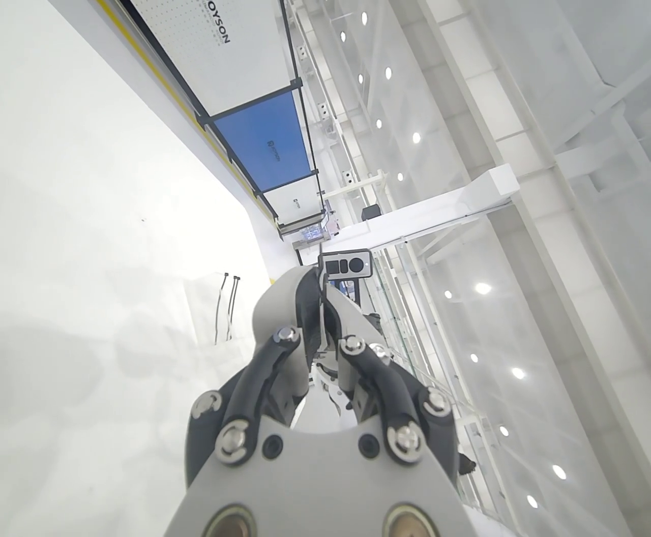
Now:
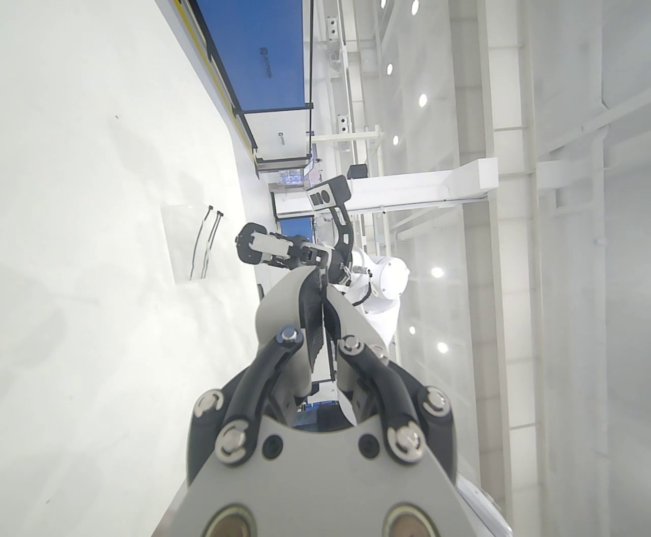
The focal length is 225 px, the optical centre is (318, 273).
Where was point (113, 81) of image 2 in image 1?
[141, 194]
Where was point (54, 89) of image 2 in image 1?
[94, 211]
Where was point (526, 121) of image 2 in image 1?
[526, 124]
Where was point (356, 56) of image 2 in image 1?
[348, 124]
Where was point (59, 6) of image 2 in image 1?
[101, 157]
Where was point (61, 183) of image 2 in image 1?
[96, 279]
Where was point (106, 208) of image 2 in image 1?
[134, 292]
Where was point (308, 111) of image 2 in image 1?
[315, 176]
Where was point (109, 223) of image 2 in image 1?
[136, 304]
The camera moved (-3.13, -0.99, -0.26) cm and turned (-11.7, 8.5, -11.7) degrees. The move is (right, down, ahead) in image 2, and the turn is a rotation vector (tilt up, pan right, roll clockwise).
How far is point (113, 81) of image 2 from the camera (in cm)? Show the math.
In image 1: (141, 194)
Lens distortion: small
Without the rotation = (141, 194) rotated by (11.7, -8.5, 11.7) degrees = (82, 70)
Shift in x = 82 − 113 = -31 px
Pixels from centre = 82 − 318 = -236 px
Depth = (focal length × move right − pixels from centre × move ahead) ÷ shift = (225 × (-3.13) − (-236) × (-0.26)) ÷ (-31) = (-704.25 − 61.36) ÷ (-31) = -765.61 ÷ (-31) = 24.7 cm
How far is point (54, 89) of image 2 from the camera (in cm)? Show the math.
In image 1: (94, 211)
Lens distortion: small
Without the rotation = (94, 211) rotated by (11.7, -8.5, 11.7) degrees = (10, 74)
Shift in x = 10 − 54 = -44 px
Pixels from centre = 10 − 318 = -308 px
Depth = (focal length × move right − pixels from centre × move ahead) ÷ shift = (225 × (-3.13) − (-308) × (-0.26)) ÷ (-44) = (-704.25 − 80.08) ÷ (-44) = -784.33 ÷ (-44) = 17.8 cm
